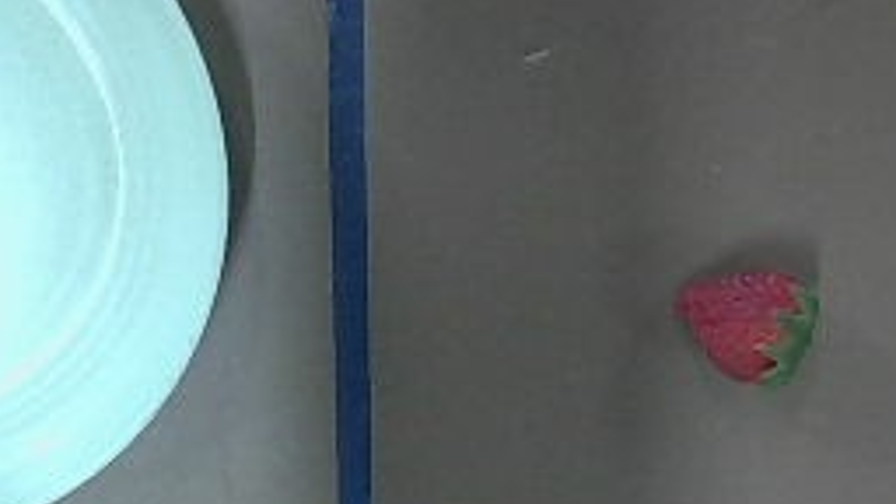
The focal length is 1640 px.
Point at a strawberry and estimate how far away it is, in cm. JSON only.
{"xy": [750, 320], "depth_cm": 43.2}
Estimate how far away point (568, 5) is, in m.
0.433
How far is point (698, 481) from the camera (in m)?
0.471
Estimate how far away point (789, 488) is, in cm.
47.1
